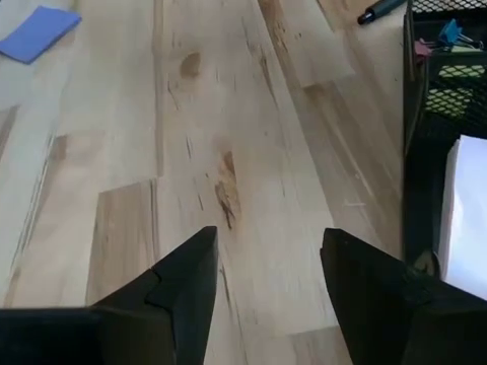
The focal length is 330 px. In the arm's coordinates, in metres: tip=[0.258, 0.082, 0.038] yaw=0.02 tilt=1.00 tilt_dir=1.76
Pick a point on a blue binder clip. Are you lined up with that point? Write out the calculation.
Blue binder clip: pixel (448, 37)
Spot straight below the gripper: (293, 288)
Gap right in the image: about 0.109 m
Gap up in the image: about 0.142 m
Image right, in the arm's axes = (cos(yaw), sin(yaw)) = (cos(0.02), sin(0.02)) = (1.000, 0.020)
Image up, in the arm's axes = (-sin(yaw), cos(yaw)) = (-0.020, 1.000)
Move = gap right * image right + gap up * image up = 0.109 * (1.000, 0.020) + 0.142 * (-0.020, 1.000) = (0.106, 0.144) m
New position = tip + move = (0.258, 0.082) + (0.106, 0.144) = (0.364, 0.226) m
Distance to move = sqrt(0.106^2 + 0.144^2) = 0.179 m
Lined up (within 0.02 m)? 0.179 >= 0.02, so no
